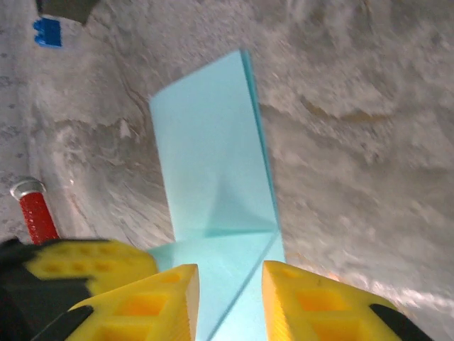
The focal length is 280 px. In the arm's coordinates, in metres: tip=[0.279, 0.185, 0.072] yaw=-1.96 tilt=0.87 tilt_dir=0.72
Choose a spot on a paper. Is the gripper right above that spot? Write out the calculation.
Paper: at (213, 157)
Where the gripper would land: (316, 235)
Error right in the image ≈ -0.070 m
Error up in the image ≈ 0.036 m
Image right, in the arm's axes = (cos(yaw), sin(yaw)) = (cos(-1.96), sin(-1.96)) = (-0.379, -0.925)
Image up, in the arm's axes = (-sin(yaw), cos(yaw)) = (0.925, -0.379)
Move = error right * image right + error up * image up = -0.070 * (-0.379, -0.925) + 0.036 * (0.925, -0.379) = (0.060, 0.051) m
Target = tip + move = (0.279, 0.185) + (0.060, 0.051) = (0.339, 0.236) m
Distance to move = sqrt(0.060^2 + 0.051^2) = 0.079 m
Lined up (within 0.02 m)? 0.079 >= 0.02, so no
